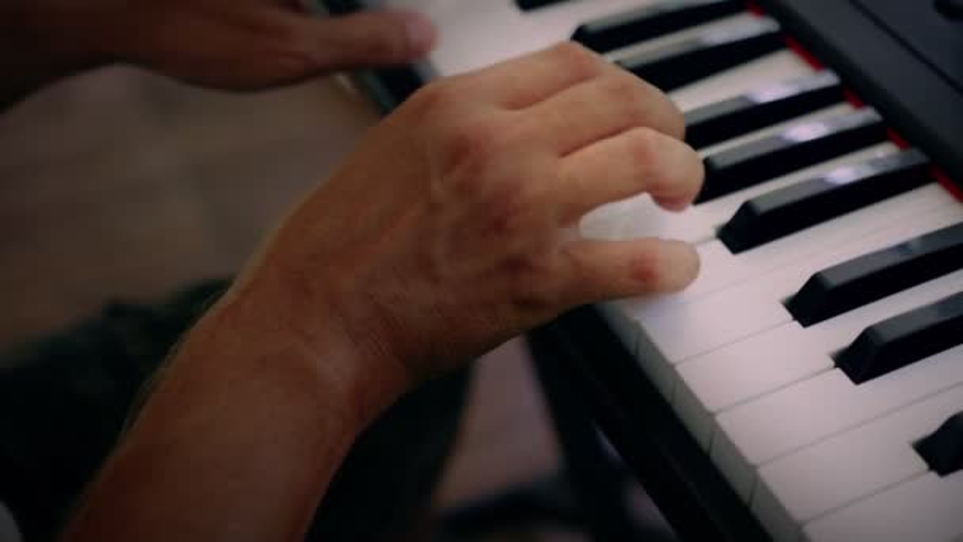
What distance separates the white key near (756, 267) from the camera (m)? 0.565 m.
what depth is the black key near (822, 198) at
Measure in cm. 57.8 cm.
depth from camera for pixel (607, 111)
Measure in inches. 22.2 in.
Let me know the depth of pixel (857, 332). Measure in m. 0.541 m.
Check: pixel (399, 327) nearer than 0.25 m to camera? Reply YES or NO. NO.
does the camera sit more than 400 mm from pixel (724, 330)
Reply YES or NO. YES.
